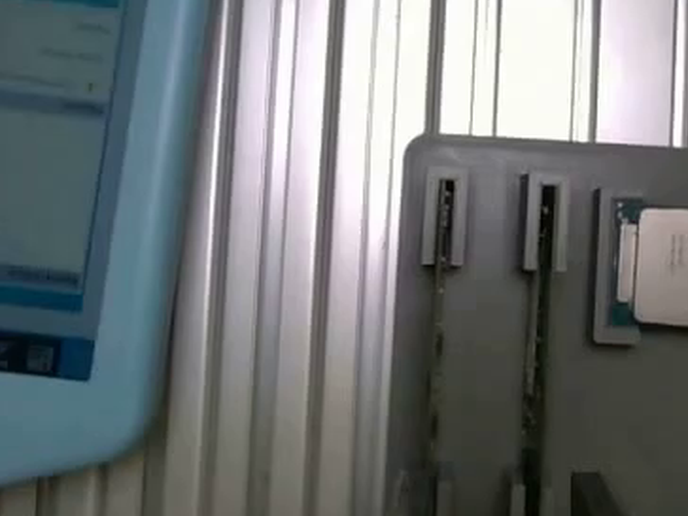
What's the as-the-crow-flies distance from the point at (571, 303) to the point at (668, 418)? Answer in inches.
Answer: about 2.2in
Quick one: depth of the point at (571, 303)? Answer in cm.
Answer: about 27.6cm
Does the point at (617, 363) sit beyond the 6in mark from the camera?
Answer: yes
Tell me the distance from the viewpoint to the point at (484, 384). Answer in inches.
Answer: about 11.0in
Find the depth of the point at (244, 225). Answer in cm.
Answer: about 29.8cm
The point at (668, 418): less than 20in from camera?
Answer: yes
